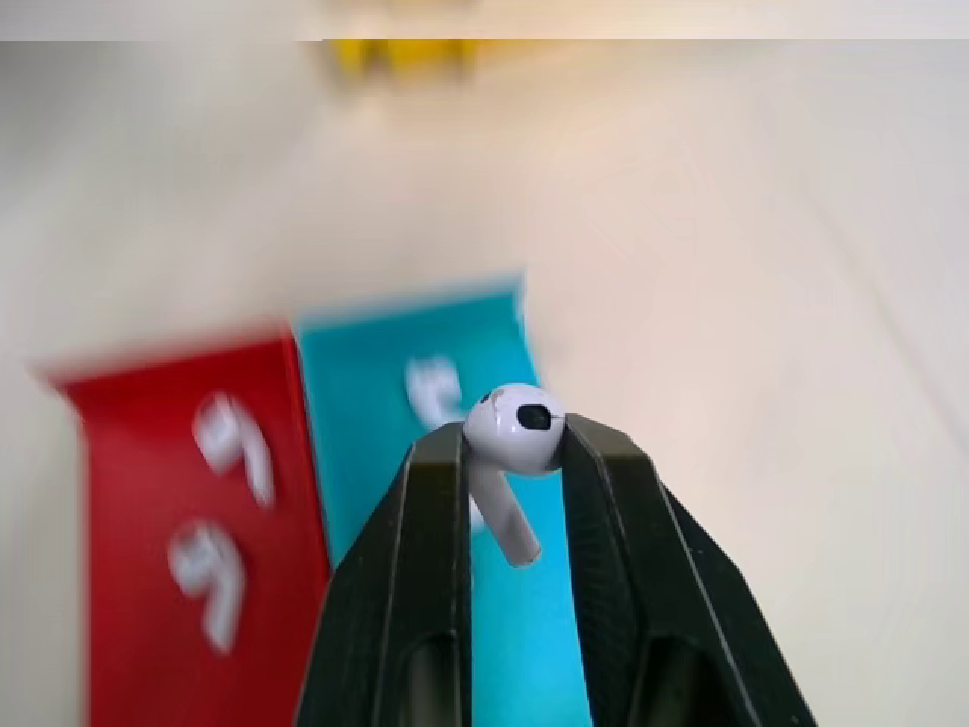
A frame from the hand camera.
Question: Looking at this picture, how long is the earbud at <203, 556>? Roughly is fine. Reply in plain English.
Answer: That's around 0.03 metres.

Question: How wide is the earbud at <203, 556>, for grasping purposes? Roughly is fine. Reply in plain English.
Answer: 0.02 metres

